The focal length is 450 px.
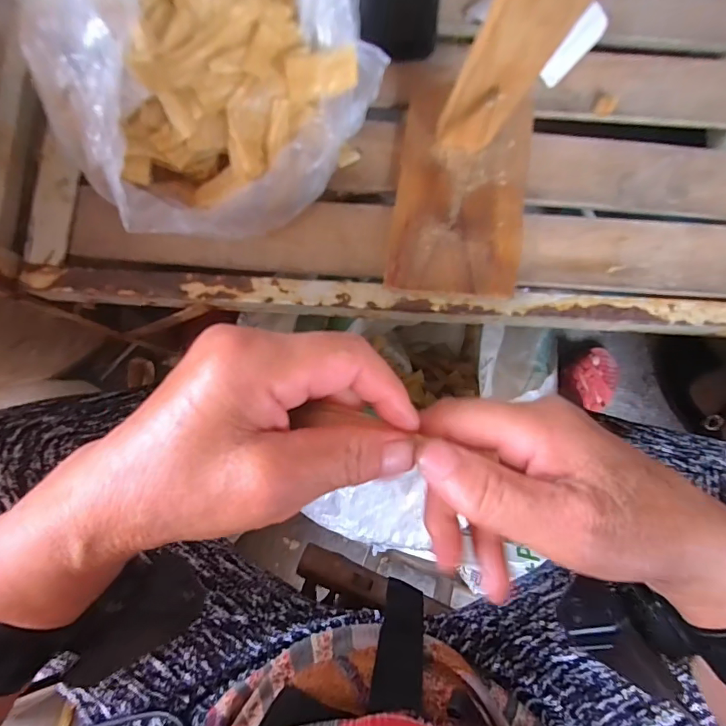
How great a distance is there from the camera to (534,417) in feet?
0.56

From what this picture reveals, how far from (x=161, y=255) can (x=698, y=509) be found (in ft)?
1.21

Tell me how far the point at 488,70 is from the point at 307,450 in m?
0.25

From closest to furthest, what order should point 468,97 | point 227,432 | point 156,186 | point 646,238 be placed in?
point 227,432 → point 468,97 → point 156,186 → point 646,238

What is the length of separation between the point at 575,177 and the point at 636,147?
0.191 ft

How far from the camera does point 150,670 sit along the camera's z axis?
1.049 ft

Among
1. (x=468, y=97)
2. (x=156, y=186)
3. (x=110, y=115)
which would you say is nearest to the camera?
(x=110, y=115)

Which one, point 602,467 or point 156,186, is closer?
point 602,467

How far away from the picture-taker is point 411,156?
36.1 centimetres

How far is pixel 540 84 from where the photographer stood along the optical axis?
388 millimetres

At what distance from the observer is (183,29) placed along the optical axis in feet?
0.98

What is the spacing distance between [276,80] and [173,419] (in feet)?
0.90

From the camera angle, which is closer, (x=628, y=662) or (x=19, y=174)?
(x=628, y=662)

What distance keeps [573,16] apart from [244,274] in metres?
0.26

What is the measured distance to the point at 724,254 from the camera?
374 millimetres

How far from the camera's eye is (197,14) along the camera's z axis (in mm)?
300

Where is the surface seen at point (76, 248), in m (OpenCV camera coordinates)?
(-0.224, -0.090, 0.353)

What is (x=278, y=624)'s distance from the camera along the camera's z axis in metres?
0.35

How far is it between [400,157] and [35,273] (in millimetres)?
302

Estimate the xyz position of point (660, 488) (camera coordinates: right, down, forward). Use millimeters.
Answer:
(109, 46, 165)

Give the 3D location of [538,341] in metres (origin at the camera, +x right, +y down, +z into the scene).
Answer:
(0.173, -0.022, 0.446)

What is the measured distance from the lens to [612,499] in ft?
0.51

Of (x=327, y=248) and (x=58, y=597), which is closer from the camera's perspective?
(x=58, y=597)
